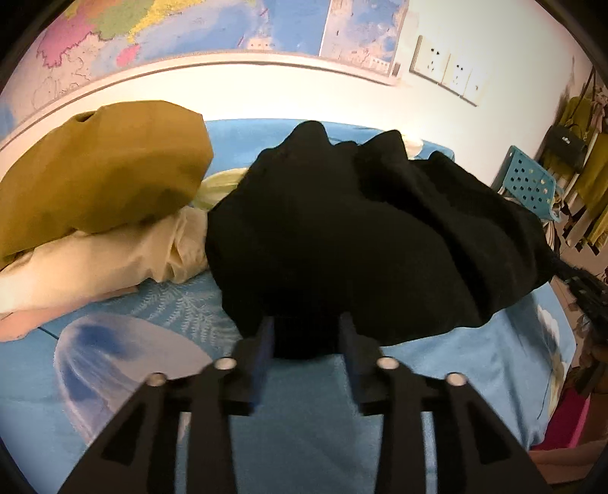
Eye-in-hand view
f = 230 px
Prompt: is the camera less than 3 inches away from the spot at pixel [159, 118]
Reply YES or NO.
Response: NO.

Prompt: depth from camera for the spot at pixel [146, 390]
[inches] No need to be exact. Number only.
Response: 2

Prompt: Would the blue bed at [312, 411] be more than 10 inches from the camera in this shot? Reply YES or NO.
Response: NO.

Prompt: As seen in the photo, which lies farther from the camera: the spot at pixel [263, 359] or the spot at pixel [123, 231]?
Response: spot at pixel [123, 231]

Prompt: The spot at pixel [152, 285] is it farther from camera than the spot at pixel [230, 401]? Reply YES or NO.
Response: YES.

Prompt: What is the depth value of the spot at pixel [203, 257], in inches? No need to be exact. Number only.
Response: 7

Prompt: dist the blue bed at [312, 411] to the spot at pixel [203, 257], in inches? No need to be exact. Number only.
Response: 5

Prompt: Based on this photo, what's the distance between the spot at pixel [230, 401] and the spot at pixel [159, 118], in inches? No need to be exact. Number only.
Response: 9

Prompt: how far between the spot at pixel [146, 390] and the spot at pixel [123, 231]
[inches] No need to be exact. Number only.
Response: 5

